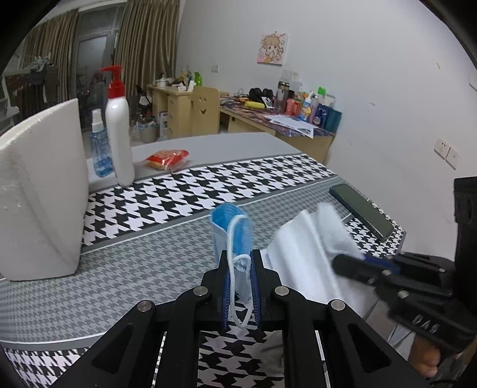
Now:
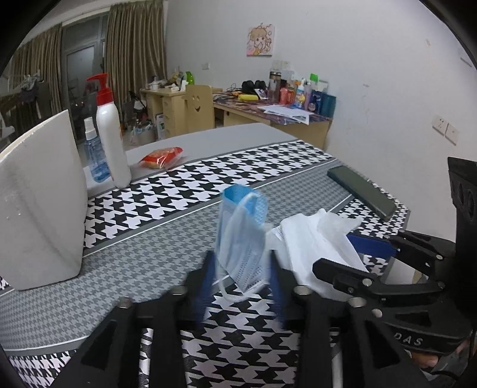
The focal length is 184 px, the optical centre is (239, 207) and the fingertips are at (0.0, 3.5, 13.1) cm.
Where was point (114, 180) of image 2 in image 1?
[118, 177]
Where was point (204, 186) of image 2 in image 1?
[208, 193]
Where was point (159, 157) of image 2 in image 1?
[165, 158]
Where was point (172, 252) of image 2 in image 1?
[175, 259]
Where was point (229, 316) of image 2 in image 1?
[230, 327]
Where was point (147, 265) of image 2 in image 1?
[149, 270]
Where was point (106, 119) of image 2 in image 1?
[116, 114]
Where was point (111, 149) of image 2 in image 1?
[118, 145]
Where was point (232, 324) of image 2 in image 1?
[233, 335]
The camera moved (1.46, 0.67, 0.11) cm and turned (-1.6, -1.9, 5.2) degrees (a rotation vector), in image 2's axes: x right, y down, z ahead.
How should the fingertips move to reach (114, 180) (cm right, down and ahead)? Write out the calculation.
In image 1: (118, 177)
Lens distortion: too large to triangulate
Depth ≈ 24.2 cm
Right of the camera ≈ -19.9 cm
Down from the camera ≈ -4.4 cm
Offset = (right, down, depth) − fingertips = (-19.9, -4.4, 24.2) − (0.0, 3.5, 13.1) = (-19.9, -7.9, 11.1) cm
Between the fingers? no
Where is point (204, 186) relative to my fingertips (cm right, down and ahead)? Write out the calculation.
In image 1: (208, 193)
Lens distortion: small
Corrected for the turn = (208, 193) rotated by (1.6, 1.9, -5.2) degrees = (213, 190)
Disparity in x = 213 − 204 = 9 px, too small to triangulate
Depth ≈ 27.2 cm
Right of the camera ≈ -5.3 cm
Down from the camera ≈ -3.3 cm
Offset = (right, down, depth) − fingertips = (-5.3, -3.3, 27.2) − (0.0, 3.5, 13.1) = (-5.3, -6.8, 14.1) cm
Between the fingers? no
